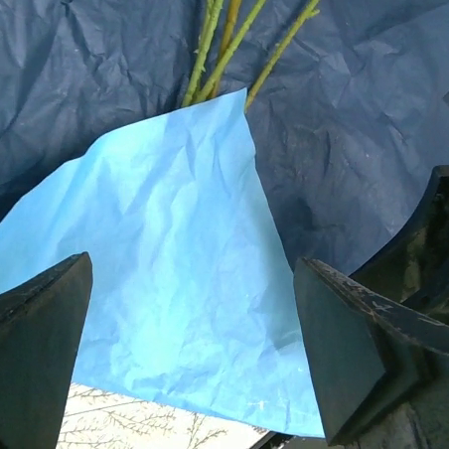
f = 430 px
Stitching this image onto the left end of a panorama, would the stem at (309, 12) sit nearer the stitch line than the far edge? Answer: yes
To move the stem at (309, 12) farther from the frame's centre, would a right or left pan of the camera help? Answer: left
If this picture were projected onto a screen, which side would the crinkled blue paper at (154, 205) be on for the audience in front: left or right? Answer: left
